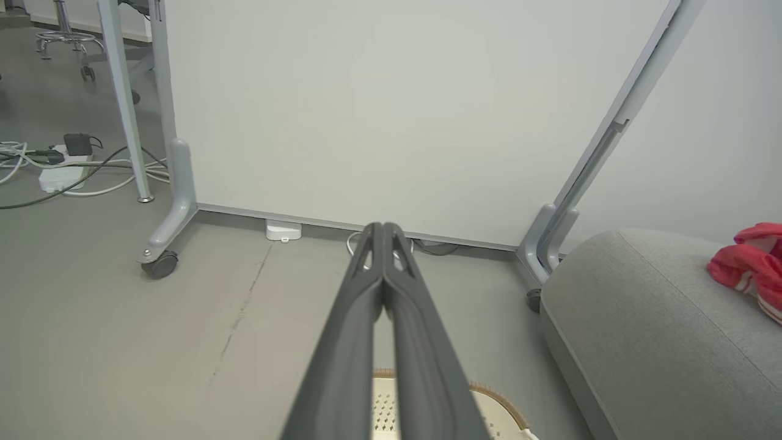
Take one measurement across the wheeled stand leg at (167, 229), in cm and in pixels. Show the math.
Physical size: about 27.7 cm
Edges: (154, 277), (189, 156)
Size in pixels = sqrt((189 - 154)^2 + (277 - 156)^2) = 126 px
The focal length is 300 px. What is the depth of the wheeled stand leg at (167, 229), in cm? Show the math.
Depth = focal length * physical size / size in pixels = 300 * 27.7 / 126 = 66.0 cm
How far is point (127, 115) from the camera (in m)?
0.713
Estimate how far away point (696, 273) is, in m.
0.447
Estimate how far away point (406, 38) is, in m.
0.581
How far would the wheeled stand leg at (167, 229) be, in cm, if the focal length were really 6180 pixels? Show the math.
Depth = focal length * physical size / size in pixels = 6180 * 27.7 / 126 = 1358.6 cm
